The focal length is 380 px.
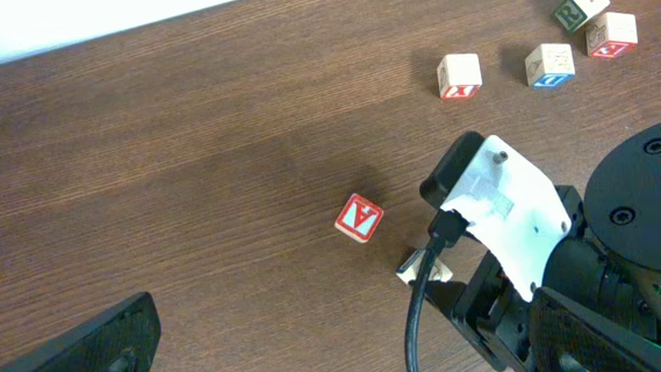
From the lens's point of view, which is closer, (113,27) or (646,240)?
(646,240)

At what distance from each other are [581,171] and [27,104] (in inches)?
20.69

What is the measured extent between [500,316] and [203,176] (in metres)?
0.264

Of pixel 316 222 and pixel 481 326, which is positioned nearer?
pixel 481 326

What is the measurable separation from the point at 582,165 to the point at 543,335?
0.336 meters

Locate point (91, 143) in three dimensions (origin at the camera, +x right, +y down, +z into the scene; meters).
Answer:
(-0.217, -0.039, 0.348)

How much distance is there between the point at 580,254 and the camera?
0.175 metres

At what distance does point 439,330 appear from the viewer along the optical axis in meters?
0.322

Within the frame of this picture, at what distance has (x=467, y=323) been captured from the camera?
0.201m

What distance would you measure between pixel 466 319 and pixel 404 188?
0.525 feet

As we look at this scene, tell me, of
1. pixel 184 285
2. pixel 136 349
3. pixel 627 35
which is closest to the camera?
pixel 136 349

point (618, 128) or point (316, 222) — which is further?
point (618, 128)

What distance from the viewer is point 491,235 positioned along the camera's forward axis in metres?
0.175

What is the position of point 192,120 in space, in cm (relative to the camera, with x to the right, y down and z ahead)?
(-12.8, -6.1, 35.4)

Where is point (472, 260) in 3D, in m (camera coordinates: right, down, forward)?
(0.127, 0.067, 0.334)

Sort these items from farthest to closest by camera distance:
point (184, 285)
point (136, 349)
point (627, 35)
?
point (627, 35)
point (184, 285)
point (136, 349)

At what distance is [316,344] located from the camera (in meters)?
0.318

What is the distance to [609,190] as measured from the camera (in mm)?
117

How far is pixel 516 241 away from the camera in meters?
0.176

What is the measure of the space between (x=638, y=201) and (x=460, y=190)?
75 mm

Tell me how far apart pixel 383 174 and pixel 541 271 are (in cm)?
18.4

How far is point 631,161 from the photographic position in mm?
116

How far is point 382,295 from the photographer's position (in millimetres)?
327
